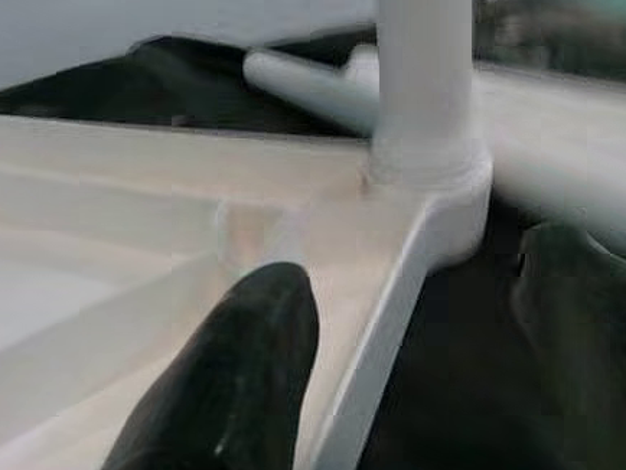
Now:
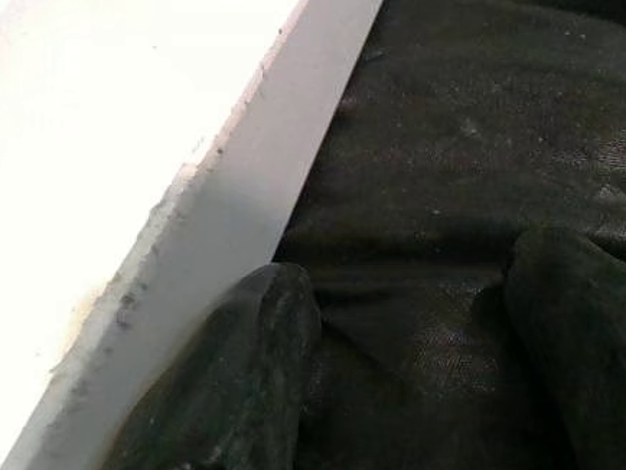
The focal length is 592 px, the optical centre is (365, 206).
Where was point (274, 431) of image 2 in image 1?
on the gripper
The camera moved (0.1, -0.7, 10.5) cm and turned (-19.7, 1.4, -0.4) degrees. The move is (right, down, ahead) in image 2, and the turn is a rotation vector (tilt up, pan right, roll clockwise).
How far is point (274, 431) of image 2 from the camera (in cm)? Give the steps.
In image 1: it moves with the camera, so can't triangulate
Depth by eye ≈ 6.9 cm
